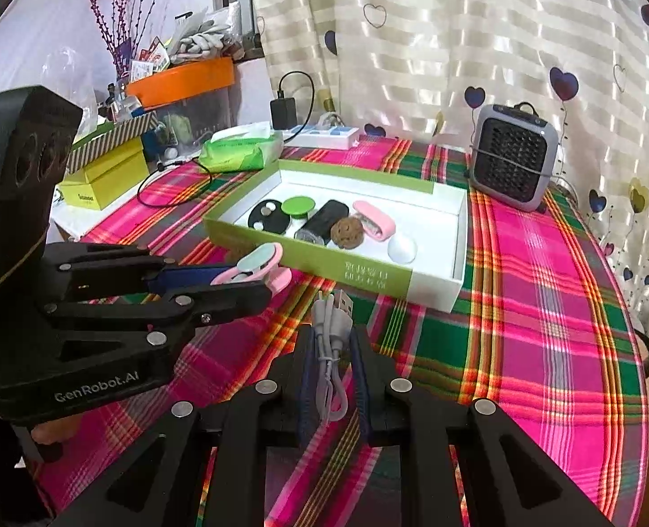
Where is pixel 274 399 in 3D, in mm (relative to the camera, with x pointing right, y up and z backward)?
(-15, -40, -74)

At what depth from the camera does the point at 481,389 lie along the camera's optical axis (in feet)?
0.477

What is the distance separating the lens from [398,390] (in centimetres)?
7.5

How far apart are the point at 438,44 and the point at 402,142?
22.5cm

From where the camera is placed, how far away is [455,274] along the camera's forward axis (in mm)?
210

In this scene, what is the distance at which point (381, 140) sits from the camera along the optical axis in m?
0.513

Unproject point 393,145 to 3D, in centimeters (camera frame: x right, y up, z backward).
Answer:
(13.3, 22.9, -48.8)

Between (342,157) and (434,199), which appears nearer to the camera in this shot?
(434,199)

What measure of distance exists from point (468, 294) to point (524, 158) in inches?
8.42

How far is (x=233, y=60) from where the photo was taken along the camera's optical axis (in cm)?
52.7

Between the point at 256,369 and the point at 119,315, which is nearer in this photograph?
the point at 119,315

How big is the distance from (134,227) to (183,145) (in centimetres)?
31.5

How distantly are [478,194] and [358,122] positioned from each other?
1.028ft

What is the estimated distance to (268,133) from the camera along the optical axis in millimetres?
407

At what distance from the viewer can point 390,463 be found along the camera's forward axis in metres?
0.121

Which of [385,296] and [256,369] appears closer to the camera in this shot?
[256,369]

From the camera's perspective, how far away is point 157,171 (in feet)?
1.567

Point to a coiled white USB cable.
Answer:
[331, 344]
